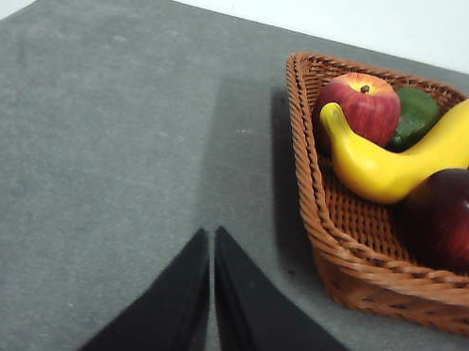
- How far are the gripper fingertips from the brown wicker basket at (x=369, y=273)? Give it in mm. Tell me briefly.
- 121 millimetres.
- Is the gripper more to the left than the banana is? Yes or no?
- Yes
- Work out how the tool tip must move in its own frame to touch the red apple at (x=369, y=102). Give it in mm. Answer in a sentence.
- You'd move 124 millimetres right, 22 millimetres down and 225 millimetres forward.
